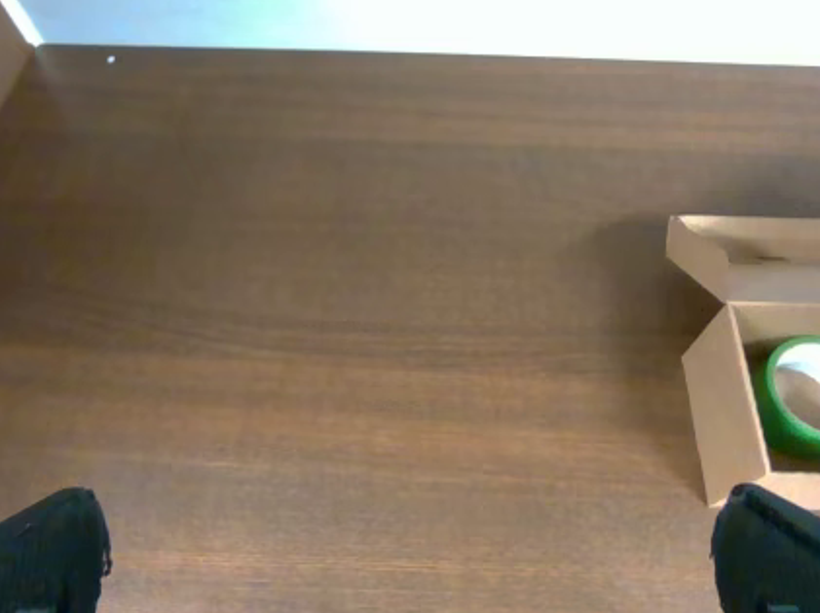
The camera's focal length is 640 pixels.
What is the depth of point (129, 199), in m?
0.671
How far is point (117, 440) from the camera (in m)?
0.539
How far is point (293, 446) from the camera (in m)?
0.535
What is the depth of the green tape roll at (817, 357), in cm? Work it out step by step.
Physical size ~ 9.9 cm
Opposite edges: (793, 453), (819, 337)
Size in pixels = sqrt((819 - 793)**2 + (453 - 337)**2) = 119 px
Distance = focal length * physical size / size in pixels = 640 * 9.9 / 119 = 53.2 cm
